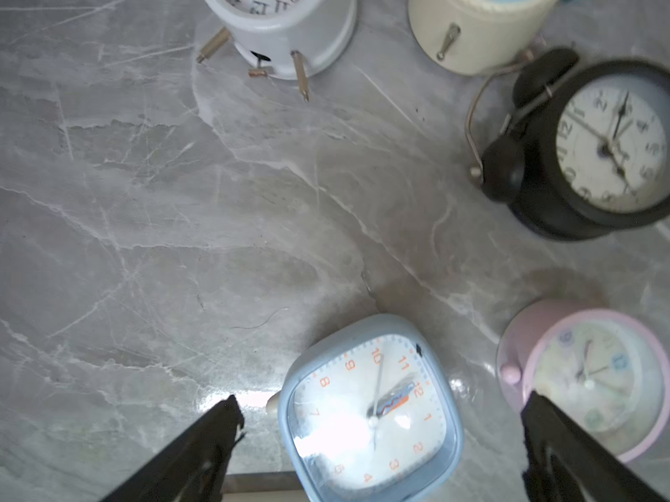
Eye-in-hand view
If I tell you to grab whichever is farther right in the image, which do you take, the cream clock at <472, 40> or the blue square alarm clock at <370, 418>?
the cream clock

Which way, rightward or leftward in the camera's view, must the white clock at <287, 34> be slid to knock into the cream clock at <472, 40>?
rightward

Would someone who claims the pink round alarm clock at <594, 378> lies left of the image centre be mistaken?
yes

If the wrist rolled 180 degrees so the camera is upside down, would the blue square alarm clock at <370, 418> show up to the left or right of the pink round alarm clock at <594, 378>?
right

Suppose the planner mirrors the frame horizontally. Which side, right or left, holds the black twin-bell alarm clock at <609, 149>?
left

